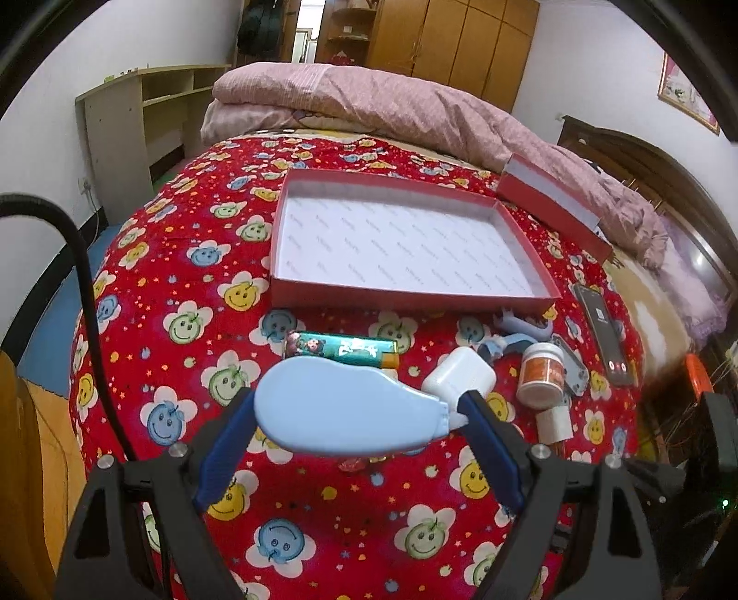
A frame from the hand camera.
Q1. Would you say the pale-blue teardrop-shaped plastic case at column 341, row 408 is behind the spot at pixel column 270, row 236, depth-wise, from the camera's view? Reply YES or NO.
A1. NO.

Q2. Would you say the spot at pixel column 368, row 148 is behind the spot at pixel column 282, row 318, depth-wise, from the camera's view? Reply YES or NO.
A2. YES.

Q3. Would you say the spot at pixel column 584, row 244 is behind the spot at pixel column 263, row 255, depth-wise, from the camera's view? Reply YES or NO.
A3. YES.

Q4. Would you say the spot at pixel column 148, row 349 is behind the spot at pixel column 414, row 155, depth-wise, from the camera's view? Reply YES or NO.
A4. NO.

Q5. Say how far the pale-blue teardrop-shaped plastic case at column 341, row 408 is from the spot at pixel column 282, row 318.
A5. About 120 mm.

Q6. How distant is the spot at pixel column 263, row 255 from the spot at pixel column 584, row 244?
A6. About 560 mm.

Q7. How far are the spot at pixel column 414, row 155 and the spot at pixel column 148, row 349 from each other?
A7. About 581 mm.

